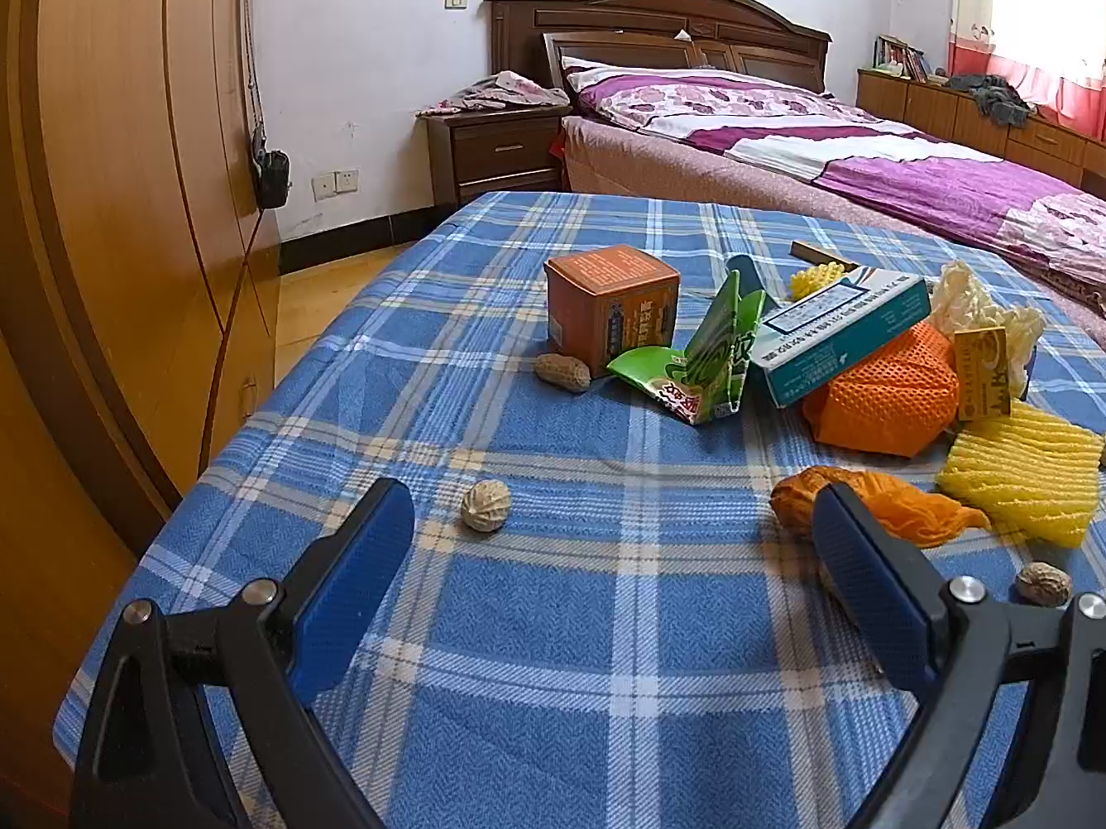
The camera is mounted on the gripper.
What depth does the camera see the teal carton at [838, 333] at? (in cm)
~19.5 cm

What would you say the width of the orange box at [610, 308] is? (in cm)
~6.1 cm

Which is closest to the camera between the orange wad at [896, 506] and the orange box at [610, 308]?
the orange wad

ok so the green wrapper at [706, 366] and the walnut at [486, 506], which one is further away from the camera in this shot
the green wrapper

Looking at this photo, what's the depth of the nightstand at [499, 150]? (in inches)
~63.3 in

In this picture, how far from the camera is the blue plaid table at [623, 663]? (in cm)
~12.2 cm

